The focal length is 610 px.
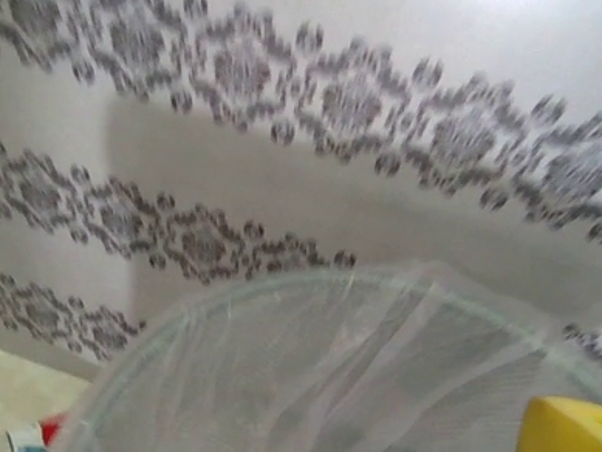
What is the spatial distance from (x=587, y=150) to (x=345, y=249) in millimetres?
142

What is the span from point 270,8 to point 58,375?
38.9cm

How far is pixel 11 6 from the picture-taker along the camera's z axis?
312 mm

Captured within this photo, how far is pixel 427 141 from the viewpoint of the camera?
0.326 metres

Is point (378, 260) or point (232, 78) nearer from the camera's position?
point (232, 78)

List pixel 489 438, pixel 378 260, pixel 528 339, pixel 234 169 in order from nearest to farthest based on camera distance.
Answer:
pixel 528 339 < pixel 489 438 < pixel 234 169 < pixel 378 260

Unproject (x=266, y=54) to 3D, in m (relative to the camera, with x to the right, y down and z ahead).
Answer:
(-0.018, -0.088, 0.308)

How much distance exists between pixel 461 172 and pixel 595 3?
101mm

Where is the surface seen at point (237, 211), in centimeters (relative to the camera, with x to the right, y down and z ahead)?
(-4.0, -0.9, 37.9)

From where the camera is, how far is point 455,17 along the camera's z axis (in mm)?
282

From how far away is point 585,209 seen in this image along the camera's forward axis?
0.336m

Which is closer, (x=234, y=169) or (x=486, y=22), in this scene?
(x=486, y=22)

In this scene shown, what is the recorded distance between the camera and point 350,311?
315 millimetres

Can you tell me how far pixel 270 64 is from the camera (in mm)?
311

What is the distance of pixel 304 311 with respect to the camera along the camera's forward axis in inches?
12.14

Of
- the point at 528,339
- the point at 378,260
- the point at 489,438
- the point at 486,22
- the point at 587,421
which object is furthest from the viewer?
the point at 378,260

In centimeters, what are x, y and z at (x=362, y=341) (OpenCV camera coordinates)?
(3.1, 6.0, 32.6)

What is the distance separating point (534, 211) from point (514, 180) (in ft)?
0.078

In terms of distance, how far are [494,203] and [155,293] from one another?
24.2 centimetres

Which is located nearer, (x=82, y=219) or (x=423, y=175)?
(x=423, y=175)

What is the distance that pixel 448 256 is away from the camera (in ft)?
1.222

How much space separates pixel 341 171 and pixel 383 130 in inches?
1.37

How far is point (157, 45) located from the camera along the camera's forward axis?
0.314 metres
